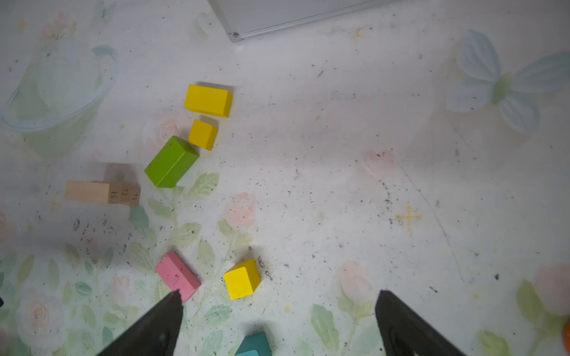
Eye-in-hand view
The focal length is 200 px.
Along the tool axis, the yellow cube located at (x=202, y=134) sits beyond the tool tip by 0.203m.
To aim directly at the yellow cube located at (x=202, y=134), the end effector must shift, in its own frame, up.
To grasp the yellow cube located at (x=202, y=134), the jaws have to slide left.
